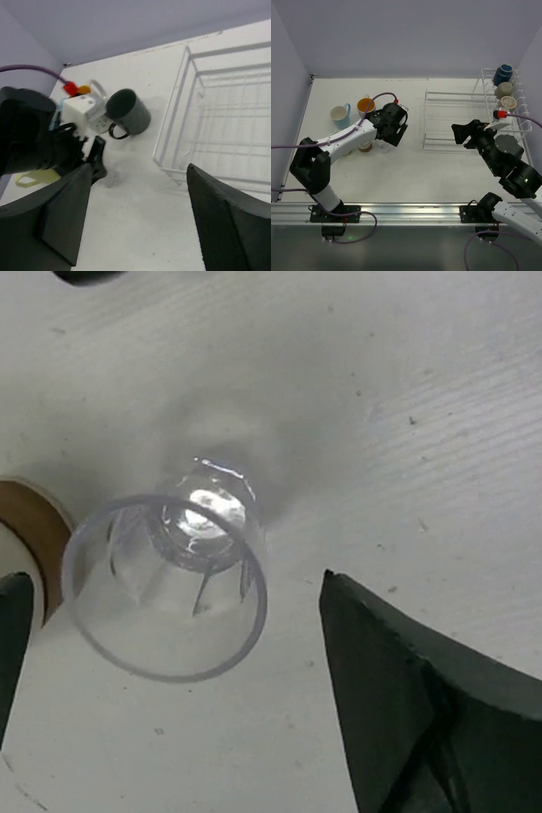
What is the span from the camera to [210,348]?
0.210 meters

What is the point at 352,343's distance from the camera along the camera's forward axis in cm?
20.4

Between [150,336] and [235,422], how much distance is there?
44 mm

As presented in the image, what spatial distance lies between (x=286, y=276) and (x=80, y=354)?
82 mm

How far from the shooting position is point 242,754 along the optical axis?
11.30 inches

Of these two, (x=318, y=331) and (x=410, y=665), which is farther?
(x=318, y=331)

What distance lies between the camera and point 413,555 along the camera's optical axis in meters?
0.235

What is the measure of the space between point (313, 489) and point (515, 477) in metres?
0.071

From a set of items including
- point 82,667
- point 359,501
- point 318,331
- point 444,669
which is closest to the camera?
point 444,669

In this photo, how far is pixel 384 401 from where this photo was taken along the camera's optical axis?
0.211 metres

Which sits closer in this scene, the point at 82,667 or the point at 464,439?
the point at 464,439

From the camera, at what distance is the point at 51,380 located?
0.220 m

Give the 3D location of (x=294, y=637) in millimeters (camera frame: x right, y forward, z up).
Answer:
(10, 256, -40)

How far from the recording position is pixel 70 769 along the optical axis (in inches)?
12.10

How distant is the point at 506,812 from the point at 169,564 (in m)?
0.190

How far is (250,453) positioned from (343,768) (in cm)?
15.6

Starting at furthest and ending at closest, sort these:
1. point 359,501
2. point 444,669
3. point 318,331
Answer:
point 359,501, point 318,331, point 444,669

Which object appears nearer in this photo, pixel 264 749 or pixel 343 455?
pixel 343 455

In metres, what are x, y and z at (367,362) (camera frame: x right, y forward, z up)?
(0.033, 0.206, 0.062)

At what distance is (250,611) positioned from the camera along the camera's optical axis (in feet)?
0.830

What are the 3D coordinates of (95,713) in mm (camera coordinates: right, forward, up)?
(-87, 289, -86)

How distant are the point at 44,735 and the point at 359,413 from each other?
0.226m

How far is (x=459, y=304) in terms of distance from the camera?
0.643 ft
